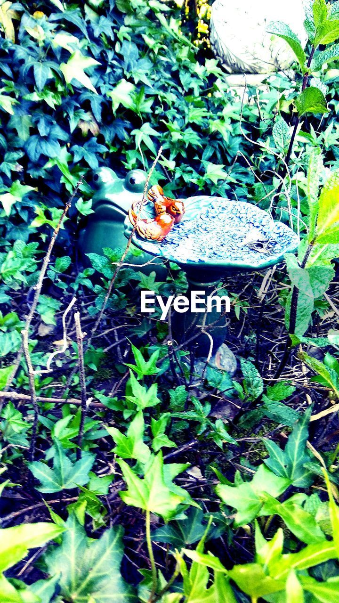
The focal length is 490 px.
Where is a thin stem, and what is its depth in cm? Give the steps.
Location: (116, 271)
Opposite edges: (68, 391), (161, 146)
Apparent span = sqrt((161 - 68)^2 + (391 - 146)^2) = 262 px
Actual span: about 32.5 cm
Distance = focal length * actual span / apparent span = 490 * 32.5 / 262 = 60.8 cm
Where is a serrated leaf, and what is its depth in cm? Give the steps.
Location: (313, 187)
Opposite edges: (310, 240), (317, 147)
Apparent span = sqrt((317 - 310)^2 + (240 - 147)^2) = 93 px
Actual span: about 9.9 cm
Distance = focal length * actual span / apparent span = 490 * 9.9 / 93 = 52.2 cm
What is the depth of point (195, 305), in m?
0.907
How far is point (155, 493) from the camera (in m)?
0.416
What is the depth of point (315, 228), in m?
0.511
